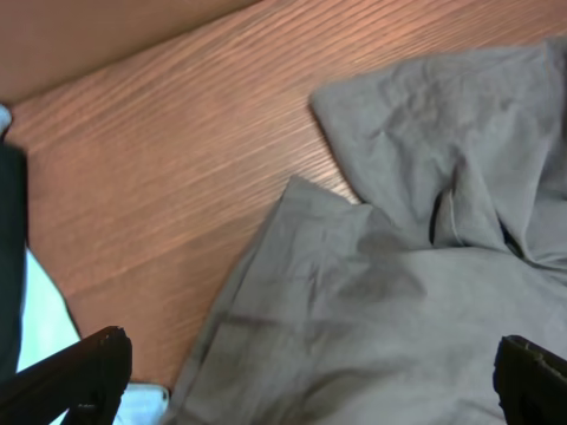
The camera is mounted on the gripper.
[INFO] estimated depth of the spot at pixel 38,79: 322mm
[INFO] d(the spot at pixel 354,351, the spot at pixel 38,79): 332mm
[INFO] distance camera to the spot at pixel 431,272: 298mm
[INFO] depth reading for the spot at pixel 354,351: 296mm
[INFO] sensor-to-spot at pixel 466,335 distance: 290mm
